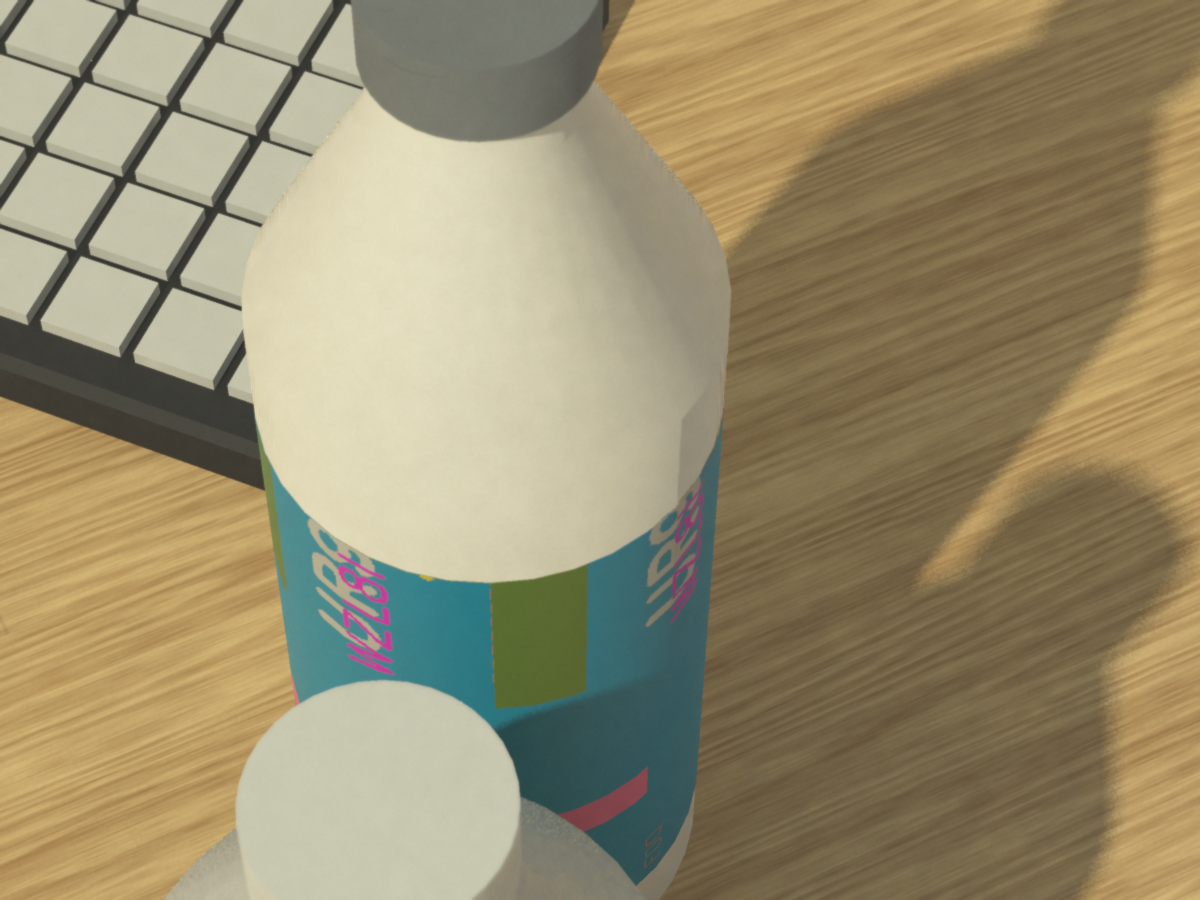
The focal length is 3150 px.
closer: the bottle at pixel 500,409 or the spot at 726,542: The bottle at pixel 500,409.
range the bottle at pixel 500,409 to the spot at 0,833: 180mm.
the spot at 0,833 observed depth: 538mm.
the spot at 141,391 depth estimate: 572mm.
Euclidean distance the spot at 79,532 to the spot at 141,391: 28mm.
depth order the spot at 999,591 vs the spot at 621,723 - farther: The spot at 999,591.
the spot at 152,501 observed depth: 576mm.
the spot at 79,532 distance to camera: 572mm.
